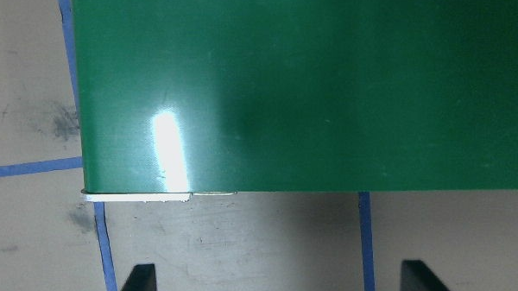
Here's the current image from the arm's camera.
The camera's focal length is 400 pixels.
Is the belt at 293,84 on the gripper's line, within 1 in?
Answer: nope
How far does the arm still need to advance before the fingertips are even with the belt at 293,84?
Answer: around 12.7 cm
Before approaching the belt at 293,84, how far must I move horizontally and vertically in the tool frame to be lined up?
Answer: 2.2 cm to the right, 7.5 cm up
